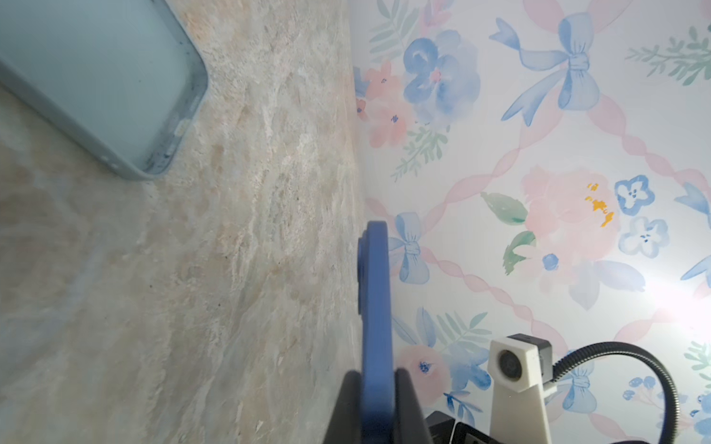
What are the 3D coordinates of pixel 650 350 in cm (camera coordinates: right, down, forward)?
(53.9, 21.8, 56.1)

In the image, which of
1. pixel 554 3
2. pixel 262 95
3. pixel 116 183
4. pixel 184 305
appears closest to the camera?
pixel 116 183

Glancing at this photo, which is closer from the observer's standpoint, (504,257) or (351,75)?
(351,75)

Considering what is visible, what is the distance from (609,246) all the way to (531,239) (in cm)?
12.7

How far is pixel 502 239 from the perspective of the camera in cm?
58.5

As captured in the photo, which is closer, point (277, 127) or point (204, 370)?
point (204, 370)

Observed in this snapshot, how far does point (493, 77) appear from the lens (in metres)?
0.527

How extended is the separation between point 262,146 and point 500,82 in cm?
46.0

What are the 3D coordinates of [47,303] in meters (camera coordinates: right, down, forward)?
(-0.103, 0.025, 0.115)

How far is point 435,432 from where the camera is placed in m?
0.259

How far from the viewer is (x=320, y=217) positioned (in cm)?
35.5

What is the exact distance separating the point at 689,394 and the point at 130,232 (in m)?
0.876

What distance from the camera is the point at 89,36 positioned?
12.7cm

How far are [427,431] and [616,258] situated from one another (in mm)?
646

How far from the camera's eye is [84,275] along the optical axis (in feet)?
0.413

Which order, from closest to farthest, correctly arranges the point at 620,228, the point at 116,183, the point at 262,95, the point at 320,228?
the point at 116,183 < the point at 262,95 < the point at 320,228 < the point at 620,228

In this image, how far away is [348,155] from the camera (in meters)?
0.471

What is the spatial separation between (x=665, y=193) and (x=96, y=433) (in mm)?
721

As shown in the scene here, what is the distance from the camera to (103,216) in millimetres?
132

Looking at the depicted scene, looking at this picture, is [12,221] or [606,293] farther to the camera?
[606,293]

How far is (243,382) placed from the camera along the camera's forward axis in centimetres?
21.8

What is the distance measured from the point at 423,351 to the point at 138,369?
2.049ft

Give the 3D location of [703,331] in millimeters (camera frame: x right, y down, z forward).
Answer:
(607, 176, 528)
